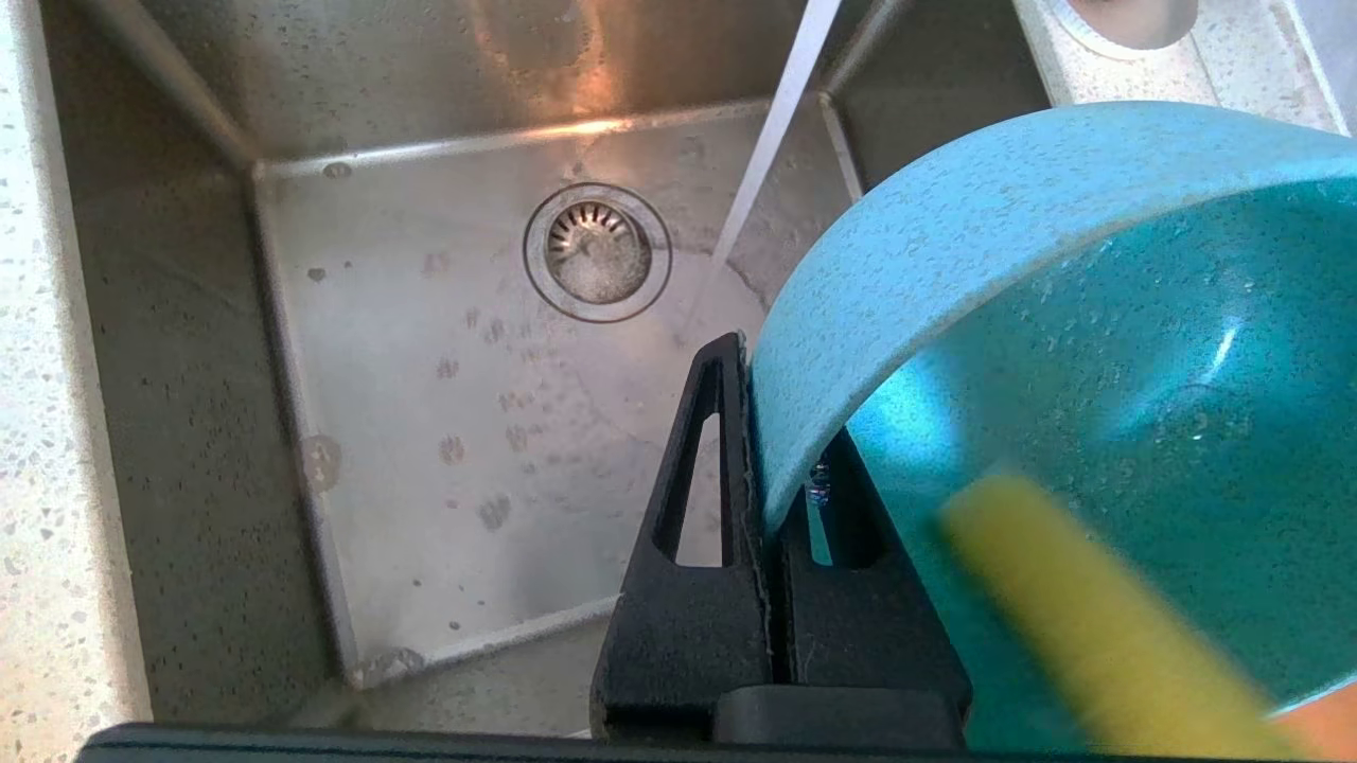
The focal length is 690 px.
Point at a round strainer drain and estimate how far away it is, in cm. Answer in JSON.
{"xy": [596, 242], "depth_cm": 53.4}
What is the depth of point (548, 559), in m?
0.485
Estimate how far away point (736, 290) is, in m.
0.555
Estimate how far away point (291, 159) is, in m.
0.492
